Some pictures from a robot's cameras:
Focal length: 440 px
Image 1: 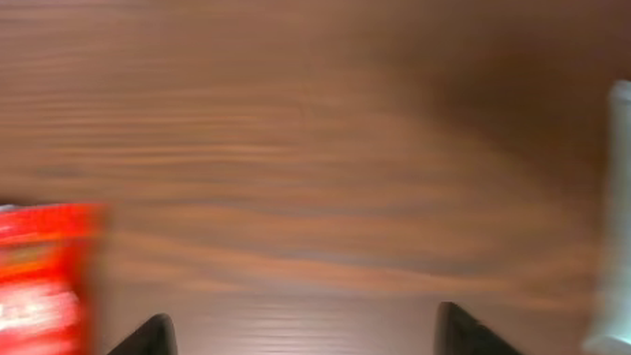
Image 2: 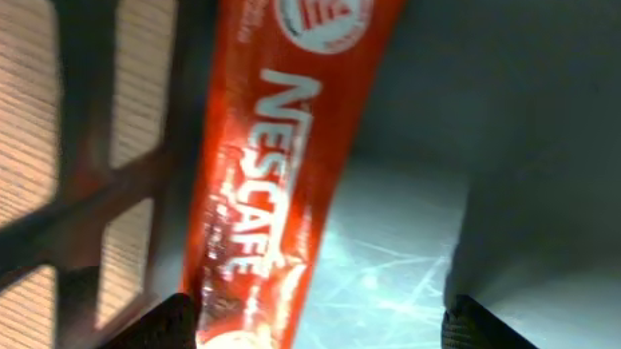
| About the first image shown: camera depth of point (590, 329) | 8.8 inches |
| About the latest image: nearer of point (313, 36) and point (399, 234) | point (313, 36) |
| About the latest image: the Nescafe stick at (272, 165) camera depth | 3.4 inches |
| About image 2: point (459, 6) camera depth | 3.1 inches |
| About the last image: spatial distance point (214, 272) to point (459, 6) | 2.8 inches |
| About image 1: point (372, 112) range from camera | 10.3 inches |
